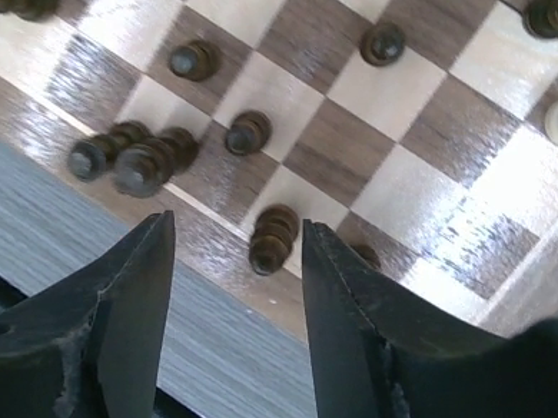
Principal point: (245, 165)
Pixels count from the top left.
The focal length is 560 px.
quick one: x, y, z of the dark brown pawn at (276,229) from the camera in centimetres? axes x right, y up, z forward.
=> 1.1, -2.2, 19.2
